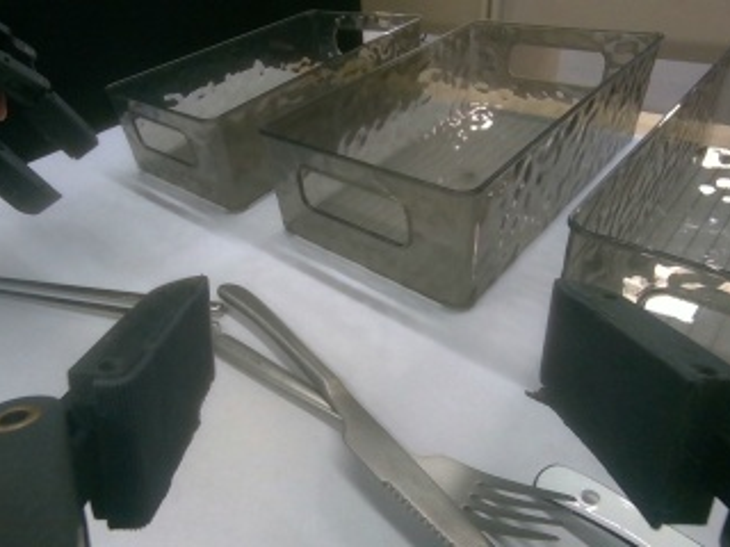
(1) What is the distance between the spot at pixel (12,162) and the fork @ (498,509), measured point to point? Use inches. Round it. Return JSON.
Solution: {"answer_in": 11}
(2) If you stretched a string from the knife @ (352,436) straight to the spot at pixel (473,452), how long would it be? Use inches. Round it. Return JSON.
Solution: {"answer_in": 2}
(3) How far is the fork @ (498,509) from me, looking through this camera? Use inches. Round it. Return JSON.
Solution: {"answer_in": 8}
